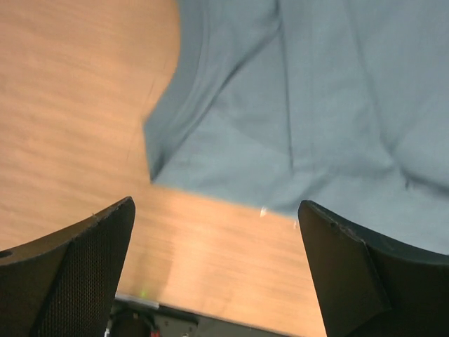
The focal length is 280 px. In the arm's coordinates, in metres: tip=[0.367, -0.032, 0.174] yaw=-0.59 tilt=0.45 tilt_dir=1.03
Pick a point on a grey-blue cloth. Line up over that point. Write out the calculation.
Grey-blue cloth: at (295, 101)
Spot straight below the gripper: (223, 124)
Error right in the image ~ 0.074 m
Error up in the image ~ 0.026 m
Image right, in the arm's axes = (cos(yaw), sin(yaw)) = (cos(-0.59), sin(-0.59)) = (0.831, -0.556)
Image up, in the arm's axes = (-sin(yaw), cos(yaw)) = (0.556, 0.831)
Move = error right * image right + error up * image up = 0.074 * (0.831, -0.556) + 0.026 * (0.556, 0.831) = (0.076, -0.020) m
Goal = tip + move = (0.367, -0.032) + (0.076, -0.020) = (0.443, -0.052) m
Length of the move = sqrt(0.076**2 + (-0.020)**2) = 0.079 m
Lined up already (within 0.02 m)? 0.079 >= 0.02, so no
